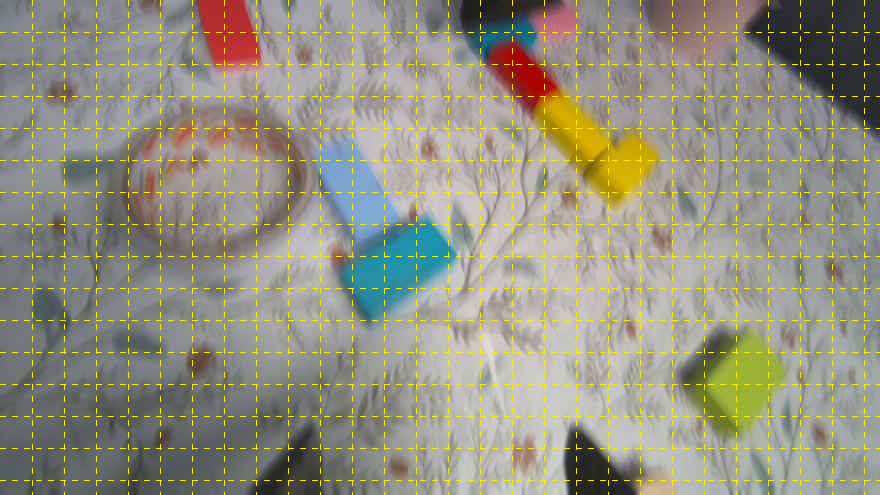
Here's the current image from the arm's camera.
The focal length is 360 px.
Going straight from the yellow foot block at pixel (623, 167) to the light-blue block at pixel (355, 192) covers 19.6 cm.
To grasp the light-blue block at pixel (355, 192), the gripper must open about 3.1 cm.
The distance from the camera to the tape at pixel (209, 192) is 19.9 cm.
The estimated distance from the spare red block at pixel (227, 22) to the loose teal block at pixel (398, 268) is 19.7 cm.
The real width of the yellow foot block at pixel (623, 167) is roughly 3.0 cm.
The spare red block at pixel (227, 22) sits 23.5 cm from the camera.
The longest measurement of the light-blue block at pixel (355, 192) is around 6.2 cm.
